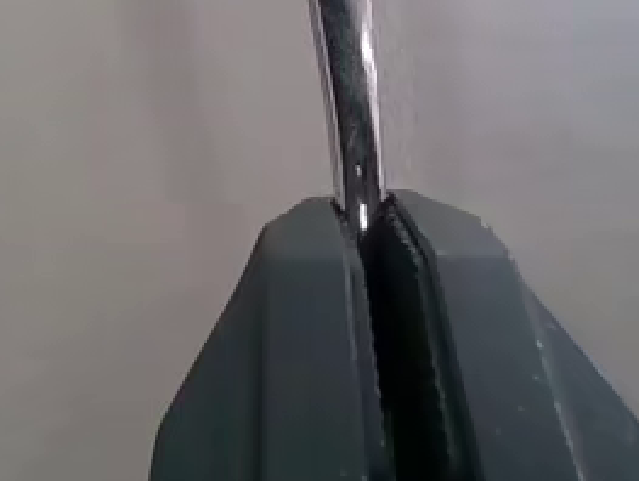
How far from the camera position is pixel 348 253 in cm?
8.1

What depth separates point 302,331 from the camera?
0.237 ft

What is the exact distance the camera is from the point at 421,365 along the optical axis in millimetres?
72

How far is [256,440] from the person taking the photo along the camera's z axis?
0.213 ft

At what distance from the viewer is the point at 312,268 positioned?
78 mm

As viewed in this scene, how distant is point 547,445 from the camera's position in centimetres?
6.5
